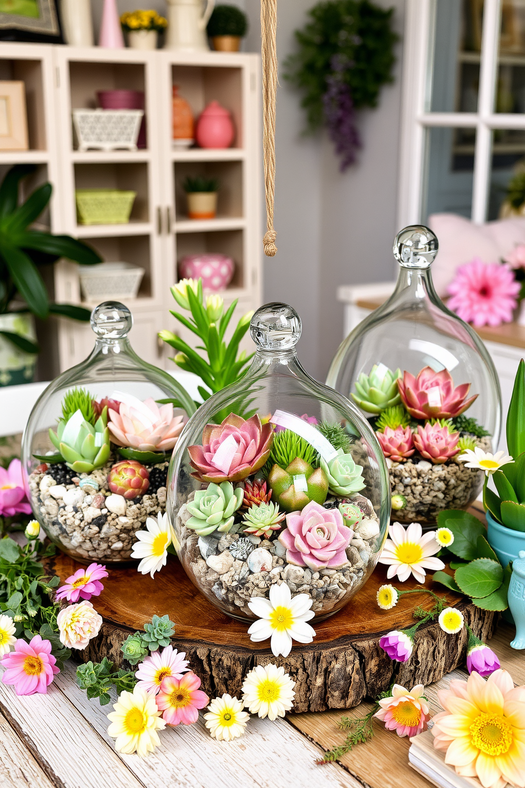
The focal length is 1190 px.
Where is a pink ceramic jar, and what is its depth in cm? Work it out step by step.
Location: (208, 269)
Edge pixels: (179, 266), (232, 274)
Apparent size = sqrt((232 - 179)^2 + (274 - 266)^2) = 54 px
Actual size: about 14.9 cm
Distance from the camera = focal length * actual size / apparent size = 1190 * 14.9 / 54 = 328.4 cm
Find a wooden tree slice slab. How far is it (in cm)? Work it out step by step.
Location: (308, 664)
Edge pixels: (53, 570), (465, 655)
Apparent size = sqrt((465 - 53)^2 + (655 - 570)^2) = 421 px
Actual size: about 37.3 cm
Distance from the camera = focal length * actual size / apparent size = 1190 * 37.3 / 421 = 105.4 cm
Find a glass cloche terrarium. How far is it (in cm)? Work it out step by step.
Location: (278, 483)
Edge pixels: (252, 618), (273, 303)
Apparent size = sqrt((273 - 252)^2 + (618 - 303)^2) = 316 px
Actual size: about 26.7 cm
Distance from the camera = focal length * actual size / apparent size = 1190 * 26.7 / 316 = 100.5 cm
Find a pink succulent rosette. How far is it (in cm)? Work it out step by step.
Location: (231, 449)
Edge pixels: (191, 474), (271, 429)
Apparent size = sqrt((271 - 191)^2 + (474 - 429)^2) = 92 px
Actual size: about 7.7 cm
Distance from the camera = focal length * actual size / apparent size = 1190 * 7.7 / 92 = 99.6 cm
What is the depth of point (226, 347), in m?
1.29
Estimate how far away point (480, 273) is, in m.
2.60
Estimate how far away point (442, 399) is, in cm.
120.4
